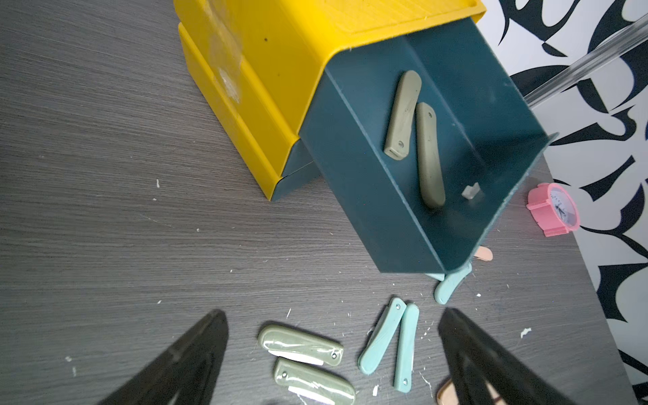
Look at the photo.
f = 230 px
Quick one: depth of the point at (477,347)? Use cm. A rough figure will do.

7 centimetres

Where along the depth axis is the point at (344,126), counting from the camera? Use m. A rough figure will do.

0.12 metres

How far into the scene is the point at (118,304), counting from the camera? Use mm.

215 millimetres

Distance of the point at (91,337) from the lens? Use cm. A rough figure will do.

20 centimetres

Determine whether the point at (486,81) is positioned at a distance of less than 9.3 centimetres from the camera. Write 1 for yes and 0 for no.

0

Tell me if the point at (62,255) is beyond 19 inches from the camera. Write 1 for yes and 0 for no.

0

